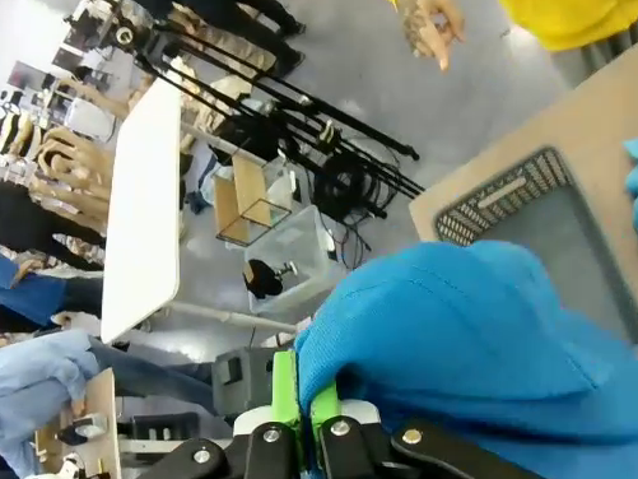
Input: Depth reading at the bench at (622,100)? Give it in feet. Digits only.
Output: 2.0
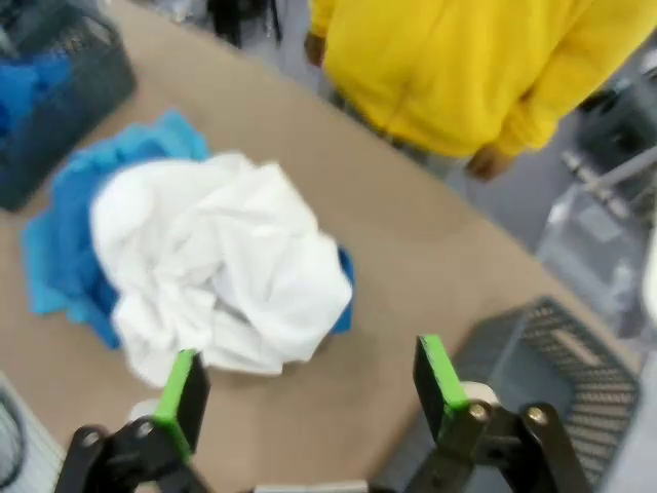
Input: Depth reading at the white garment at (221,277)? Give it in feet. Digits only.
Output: 1.1
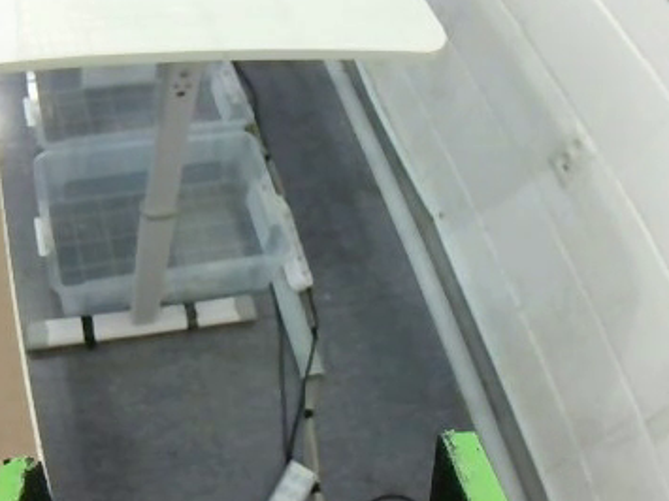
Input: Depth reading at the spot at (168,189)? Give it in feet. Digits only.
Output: 3.5
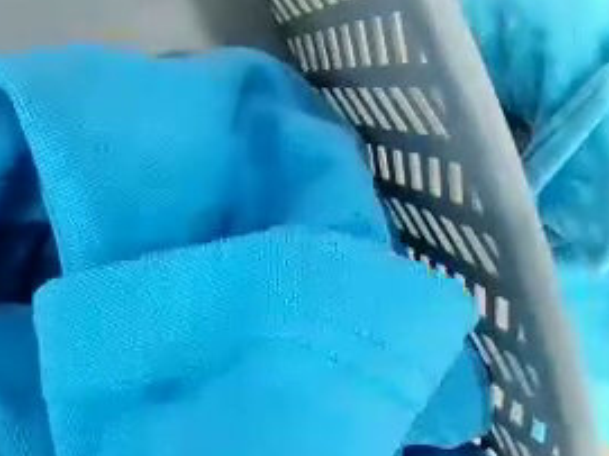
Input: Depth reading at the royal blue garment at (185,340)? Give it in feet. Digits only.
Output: 0.5
